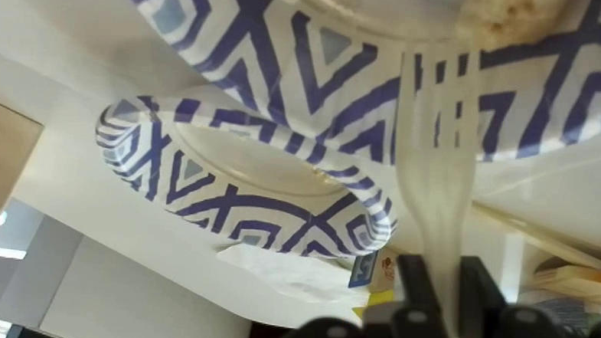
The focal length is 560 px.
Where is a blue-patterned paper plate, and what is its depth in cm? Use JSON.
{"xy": [329, 223], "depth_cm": 32.2}
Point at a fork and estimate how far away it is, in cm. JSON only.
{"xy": [435, 132], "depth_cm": 17.4}
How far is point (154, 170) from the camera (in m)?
0.30
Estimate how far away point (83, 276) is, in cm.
104.2
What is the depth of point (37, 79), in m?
0.30
